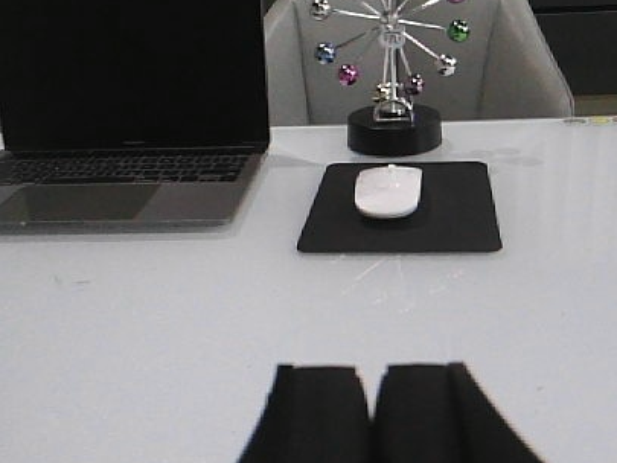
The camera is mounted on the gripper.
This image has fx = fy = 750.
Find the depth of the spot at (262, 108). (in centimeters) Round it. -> 82 cm
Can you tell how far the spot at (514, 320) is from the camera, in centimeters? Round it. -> 49 cm
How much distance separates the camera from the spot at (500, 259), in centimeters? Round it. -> 56 cm
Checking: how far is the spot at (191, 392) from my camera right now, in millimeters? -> 447 mm
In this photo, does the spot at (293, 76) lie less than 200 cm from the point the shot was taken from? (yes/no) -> yes
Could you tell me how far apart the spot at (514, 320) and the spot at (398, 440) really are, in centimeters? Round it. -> 41 cm
